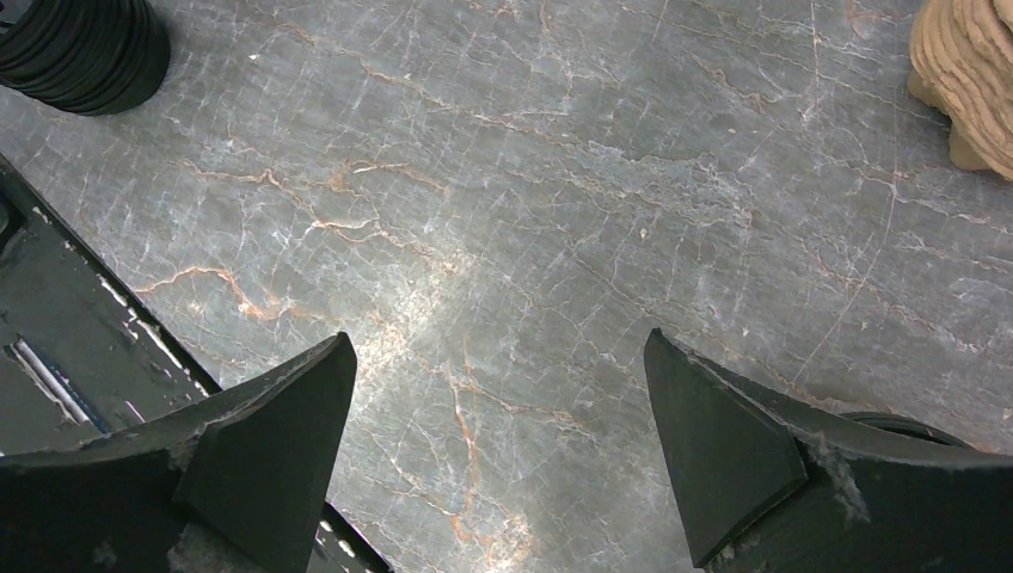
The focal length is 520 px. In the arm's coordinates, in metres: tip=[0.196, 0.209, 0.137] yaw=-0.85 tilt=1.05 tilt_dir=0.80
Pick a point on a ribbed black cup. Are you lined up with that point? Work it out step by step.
Ribbed black cup: at (83, 47)
Where the gripper would land if it went straight down: (533, 357)
Offset right in the image ≈ -0.243 m
Offset up in the image ≈ 0.168 m
Image right, in the arm's axes = (cos(yaw), sin(yaw)) = (cos(-0.85), sin(-0.85)) = (0.660, -0.751)
Image up, in the arm's axes = (-sin(yaw), cos(yaw)) = (0.751, 0.660)
Move = offset right * image right + offset up * image up = -0.243 * (0.660, -0.751) + 0.168 * (0.751, 0.660) = (-0.034, 0.293) m
Target = tip + move = (0.196, 0.209) + (-0.034, 0.293) = (0.162, 0.502) m
Distance to move = sqrt((-0.034)^2 + 0.293^2) = 0.295 m
Lined up (within 0.02 m)? 0.295 >= 0.02, so no
